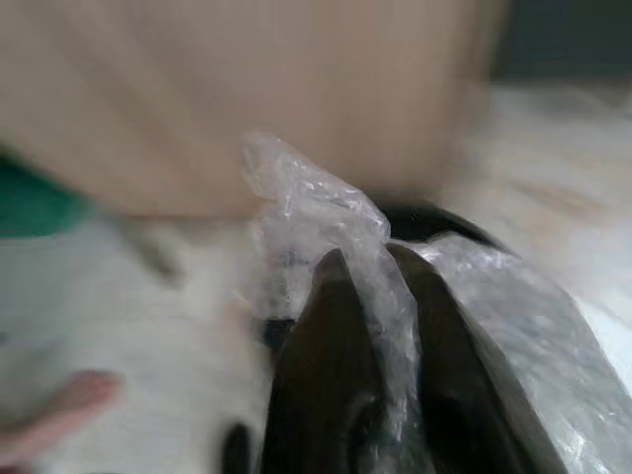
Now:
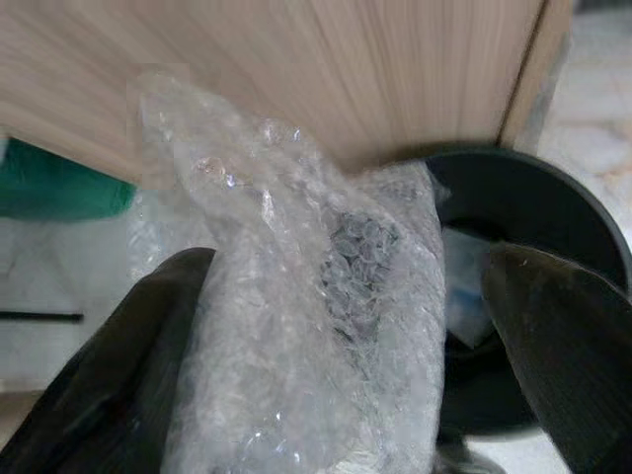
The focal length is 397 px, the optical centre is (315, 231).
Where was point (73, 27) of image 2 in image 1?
out of view
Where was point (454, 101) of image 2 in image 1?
[382, 131]
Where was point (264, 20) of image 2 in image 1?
[214, 18]
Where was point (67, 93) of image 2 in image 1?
[18, 75]
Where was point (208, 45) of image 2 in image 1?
[163, 38]
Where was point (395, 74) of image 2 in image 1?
[329, 94]
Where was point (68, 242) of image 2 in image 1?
out of view
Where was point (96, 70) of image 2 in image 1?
[52, 51]
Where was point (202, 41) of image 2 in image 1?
[158, 33]
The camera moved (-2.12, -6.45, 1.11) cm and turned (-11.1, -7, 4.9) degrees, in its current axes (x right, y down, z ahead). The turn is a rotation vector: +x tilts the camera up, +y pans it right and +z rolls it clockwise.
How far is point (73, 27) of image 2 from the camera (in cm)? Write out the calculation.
In image 1: out of view, so can't triangulate
Depth ≈ 23.6 cm
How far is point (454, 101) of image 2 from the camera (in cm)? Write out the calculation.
In image 1: (382, 131)
Lens distortion: small
Corrected for the turn = (382, 131) rotated by (11.1, 7, -4.9) degrees = (427, 31)
Shift in y = 31 - 101 = -70 px
Pixels from centre = 31 - 231 = -200 px
Depth = (focal length · move down - pixels from centre · move ahead) / shift = (397 · (-6.45) - (-200) · 1.11) / (-70) = (-2560.65 - (-222)) / (-70) = -2338.65 / (-70) = 33.4 cm
